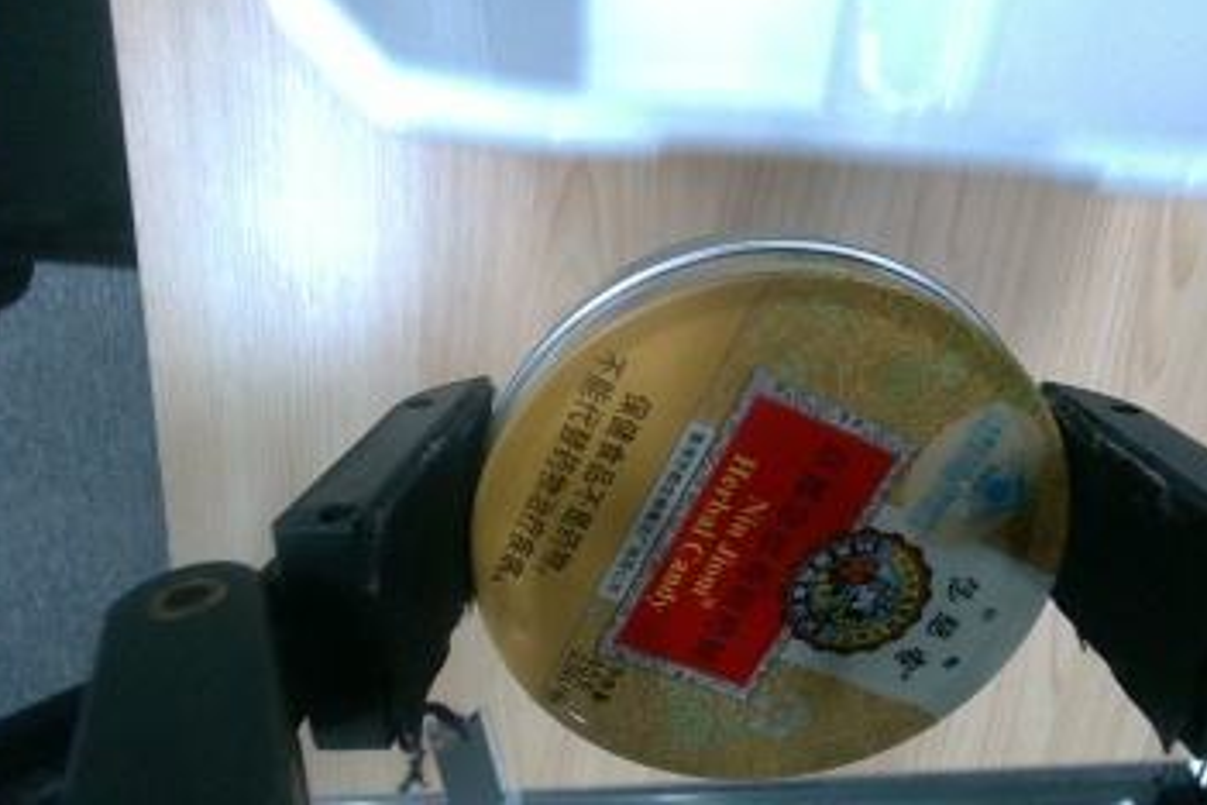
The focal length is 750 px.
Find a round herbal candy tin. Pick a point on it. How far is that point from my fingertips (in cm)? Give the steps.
Where the fingertips would meet: at (742, 435), depth ≈ 11.2 cm
Round herbal candy tin: at (771, 521), depth ≈ 8.2 cm
Ahead = object depth − fingertip depth = 8.2 − 11.2 = -3.0 cm
Right of the fingertips ≈ 0.1 cm
Down from the fingertips ≈ 0.8 cm
Distance = √(ahead² + right² + down²) = √((-3.0)² + 0.1² + 0.8²) = 3.1 cm
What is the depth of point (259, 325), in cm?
22.8
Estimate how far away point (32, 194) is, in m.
0.251
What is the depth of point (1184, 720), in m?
0.073
